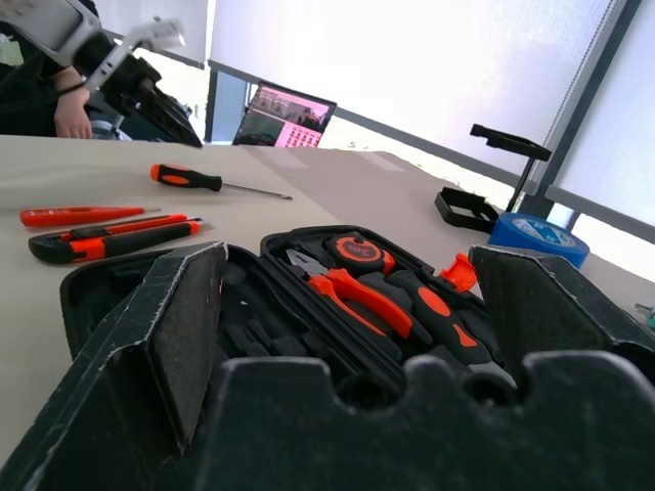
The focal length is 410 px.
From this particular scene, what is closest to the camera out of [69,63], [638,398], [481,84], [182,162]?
[638,398]

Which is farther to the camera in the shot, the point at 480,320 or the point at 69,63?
the point at 69,63

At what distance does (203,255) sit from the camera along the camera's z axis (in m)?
0.084

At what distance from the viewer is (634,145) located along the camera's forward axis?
75.7cm

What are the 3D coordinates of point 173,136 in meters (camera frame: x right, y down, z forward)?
(-0.174, -0.119, 0.457)

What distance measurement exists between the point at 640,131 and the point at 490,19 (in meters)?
0.390

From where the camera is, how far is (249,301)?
0.292 meters

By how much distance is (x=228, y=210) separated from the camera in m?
0.466

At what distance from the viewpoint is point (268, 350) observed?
0.246 metres

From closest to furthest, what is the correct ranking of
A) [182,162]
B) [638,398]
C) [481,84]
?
[638,398] < [182,162] < [481,84]

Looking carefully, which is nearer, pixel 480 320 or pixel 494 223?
pixel 480 320

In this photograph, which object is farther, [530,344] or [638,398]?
[530,344]

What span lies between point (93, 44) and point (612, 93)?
0.873m

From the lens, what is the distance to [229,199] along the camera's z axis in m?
0.492

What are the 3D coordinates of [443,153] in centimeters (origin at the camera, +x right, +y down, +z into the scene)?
(28.7, -21.5, 99.4)

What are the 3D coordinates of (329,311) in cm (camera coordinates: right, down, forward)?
(0.2, 4.9, 28.3)

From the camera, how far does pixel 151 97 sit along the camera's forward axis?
41.4 cm

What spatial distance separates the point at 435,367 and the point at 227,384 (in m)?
0.026

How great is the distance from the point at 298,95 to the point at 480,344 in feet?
3.156

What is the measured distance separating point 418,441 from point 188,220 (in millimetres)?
396

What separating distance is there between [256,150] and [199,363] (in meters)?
0.681

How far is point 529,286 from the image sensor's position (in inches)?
2.98

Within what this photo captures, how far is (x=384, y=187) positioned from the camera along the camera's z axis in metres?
0.693
